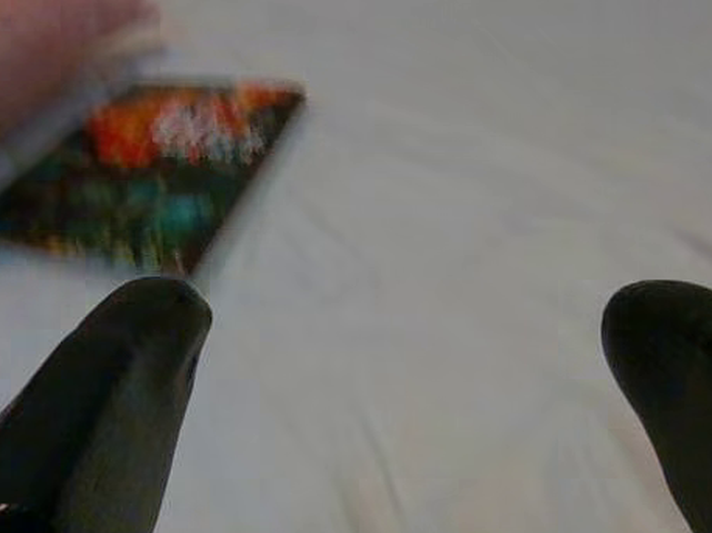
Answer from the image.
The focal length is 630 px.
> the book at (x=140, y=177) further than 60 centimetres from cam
no
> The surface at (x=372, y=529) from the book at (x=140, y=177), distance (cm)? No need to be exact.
24 centimetres
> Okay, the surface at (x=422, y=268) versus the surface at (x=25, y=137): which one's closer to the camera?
the surface at (x=422, y=268)
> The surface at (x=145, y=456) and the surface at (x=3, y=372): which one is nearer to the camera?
the surface at (x=145, y=456)
